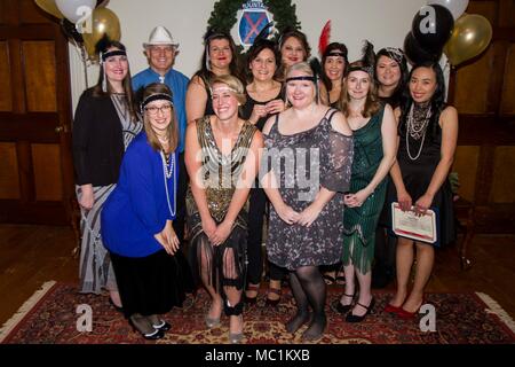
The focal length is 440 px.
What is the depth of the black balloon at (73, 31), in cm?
354.3
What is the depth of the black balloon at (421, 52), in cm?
363.9
